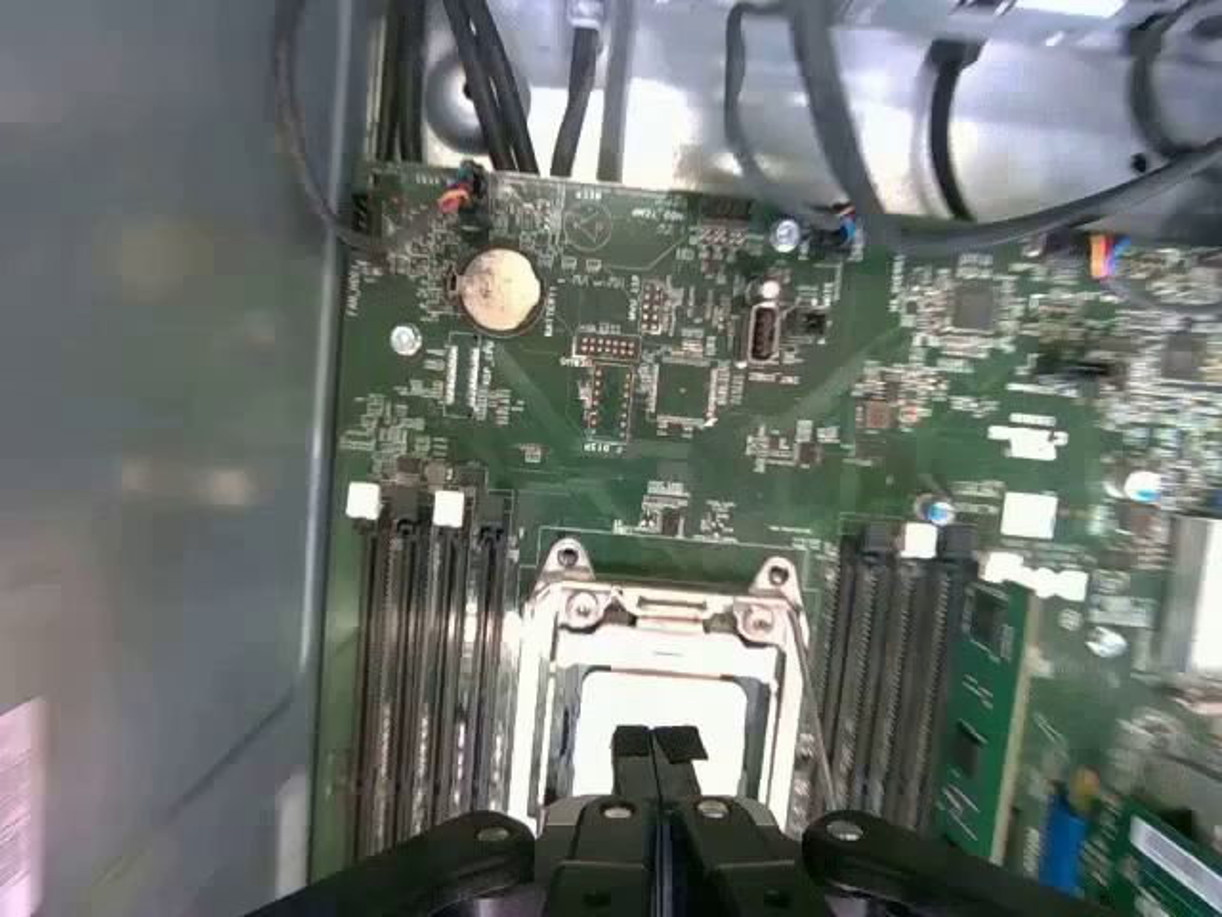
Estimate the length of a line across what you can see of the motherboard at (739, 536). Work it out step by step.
Real span: about 23.8 cm
Endpoints: (330, 517), (1208, 558)
Apparent span = sqrt((1208 - 330)^2 + (558 - 517)^2) = 879 px
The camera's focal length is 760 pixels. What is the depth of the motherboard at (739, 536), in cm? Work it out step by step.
Depth = focal length * real span / apparent span = 760 * 23.8 / 879 = 20.6 cm
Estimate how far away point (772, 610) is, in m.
0.201
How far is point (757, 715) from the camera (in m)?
0.202
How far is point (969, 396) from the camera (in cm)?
20.3
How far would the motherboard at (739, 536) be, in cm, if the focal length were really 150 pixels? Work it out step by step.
Depth = focal length * real span / apparent span = 150 * 23.8 / 879 = 4.1 cm
